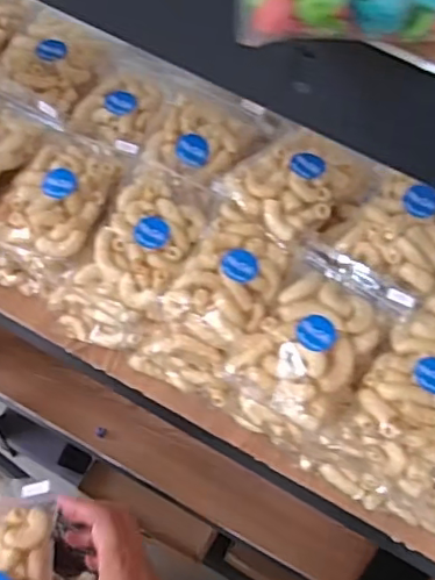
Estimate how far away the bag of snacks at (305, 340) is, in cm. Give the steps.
Edges: (362, 267), (253, 431)
Physical size ≈ 15.5 cm
Apparent size = √((362 - 253)² + (431 - 267)²) = 197 px
Focal length ≈ 680 px
Distance = focal length × physical size / apparent size = 680 × 15.5 / 197 = 53.5 cm
